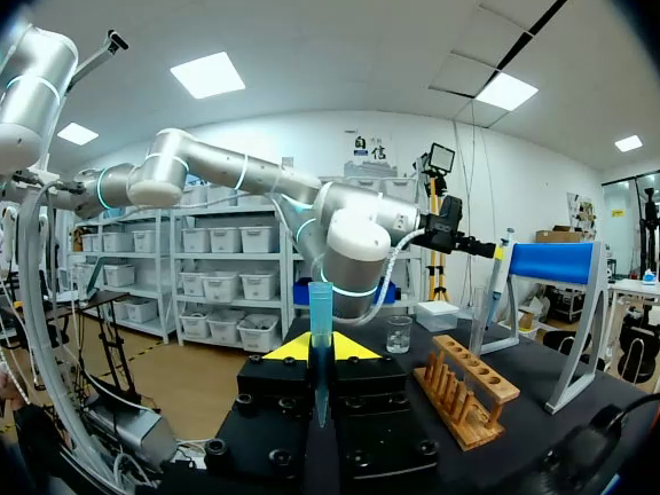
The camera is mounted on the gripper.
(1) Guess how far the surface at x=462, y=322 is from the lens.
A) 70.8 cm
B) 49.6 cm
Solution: A
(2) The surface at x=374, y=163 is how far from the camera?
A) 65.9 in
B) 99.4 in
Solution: B
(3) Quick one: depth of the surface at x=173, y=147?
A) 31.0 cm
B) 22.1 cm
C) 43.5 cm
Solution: C
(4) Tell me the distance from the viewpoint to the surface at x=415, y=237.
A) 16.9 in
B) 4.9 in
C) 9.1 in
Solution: A
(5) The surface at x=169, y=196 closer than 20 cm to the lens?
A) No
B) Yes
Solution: A
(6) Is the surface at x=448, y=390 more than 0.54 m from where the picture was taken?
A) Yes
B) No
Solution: B
